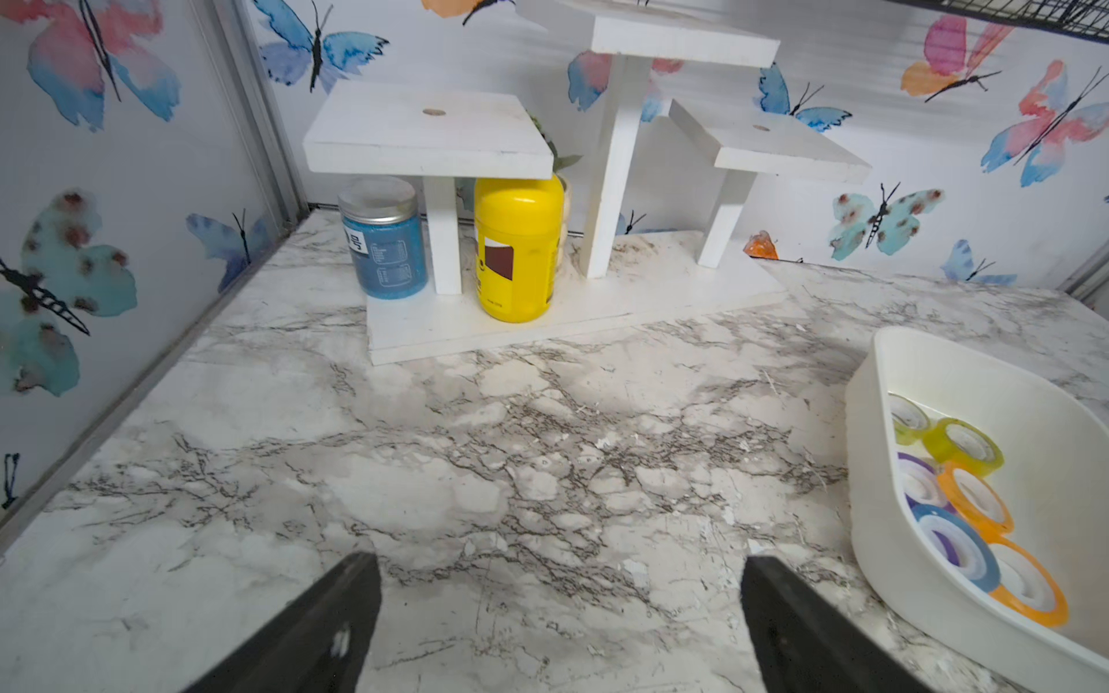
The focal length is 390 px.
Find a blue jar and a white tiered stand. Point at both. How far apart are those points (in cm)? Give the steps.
Blue jar: at (384, 241), depth ≈ 32.2 cm
White tiered stand: at (429, 127), depth ≈ 26.3 cm
Difference in the image plane ≈ 8.0 cm
Depth difference = 32.2 - 26.3 = 5.9 cm
Straight-line distance = √(difference in the image plane² + depth difference²) = √(8.0² + 5.9²) = 9.9 cm
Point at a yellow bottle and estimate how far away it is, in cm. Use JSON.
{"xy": [519, 246], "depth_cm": 30.3}
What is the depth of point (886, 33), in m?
0.419
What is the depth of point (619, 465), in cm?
28.9
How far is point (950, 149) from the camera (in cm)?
49.0
